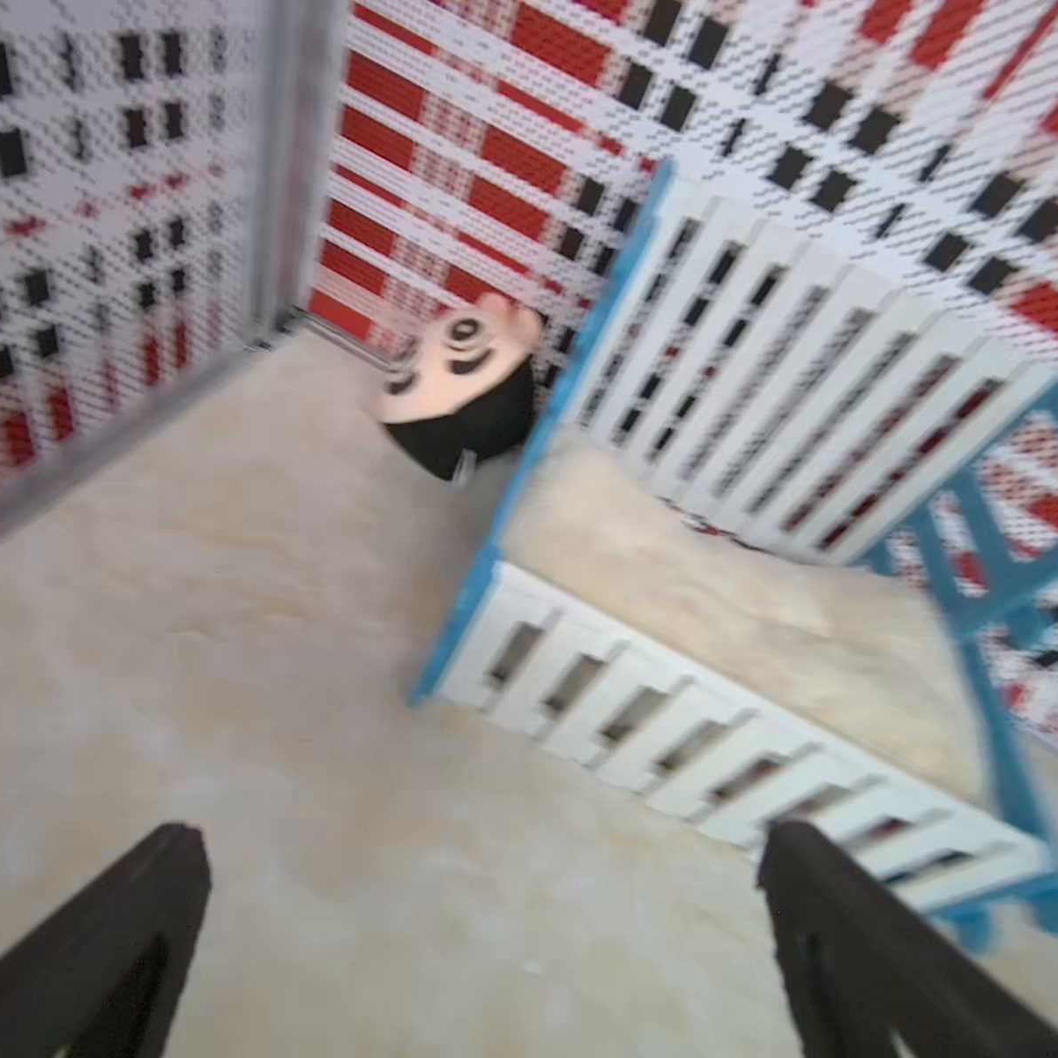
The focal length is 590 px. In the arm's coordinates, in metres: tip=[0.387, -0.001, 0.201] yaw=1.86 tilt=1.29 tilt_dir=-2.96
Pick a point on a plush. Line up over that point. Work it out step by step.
Plush: at (453, 409)
Going straight down, the gripper lands at: (306, 1039)
Offset right in the picture ~ 0.025 m
Offset up in the picture ~ 0.283 m
Picture right, in the arm's axes = (cos(yaw), sin(yaw)) = (cos(1.86), sin(1.86)) = (-0.285, 0.958)
Picture up, in the arm's axes = (-sin(yaw), cos(yaw)) = (-0.958, -0.285)
Move = offset right * picture right + offset up * picture up = 0.025 * (-0.285, 0.958) + 0.283 * (-0.958, -0.285) = (-0.278, -0.057) m
New position = tip + move = (0.387, -0.001) + (-0.278, -0.057) = (0.109, -0.058) m
Length of the move = sqrt((-0.278)**2 + (-0.057)**2) = 0.284 m
Lined up before moving (within 0.02 m)? 0.284 >= 0.02, so no
